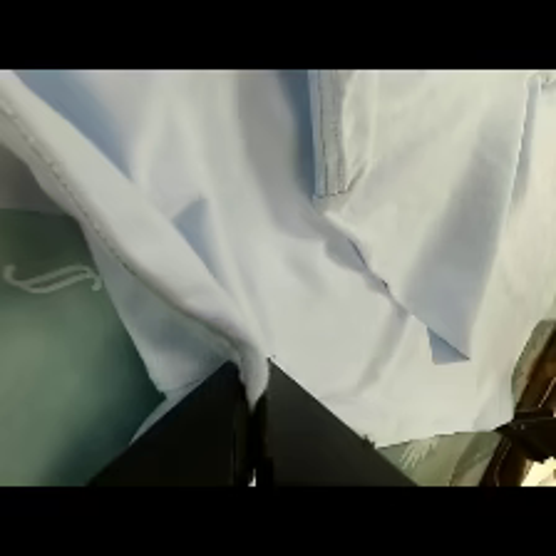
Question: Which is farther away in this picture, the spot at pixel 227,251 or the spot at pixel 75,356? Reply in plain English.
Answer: It's the spot at pixel 227,251.

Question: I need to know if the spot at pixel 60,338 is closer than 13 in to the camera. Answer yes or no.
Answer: yes

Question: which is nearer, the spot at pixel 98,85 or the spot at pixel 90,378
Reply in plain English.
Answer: Should be the spot at pixel 98,85.

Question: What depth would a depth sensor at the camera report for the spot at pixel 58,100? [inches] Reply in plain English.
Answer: That's 6.0 in.

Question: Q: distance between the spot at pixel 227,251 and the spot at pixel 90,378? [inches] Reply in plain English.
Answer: Roughly 2.6 in in a straight line.

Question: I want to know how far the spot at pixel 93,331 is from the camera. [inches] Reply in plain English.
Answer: Approximately 7.4 in.

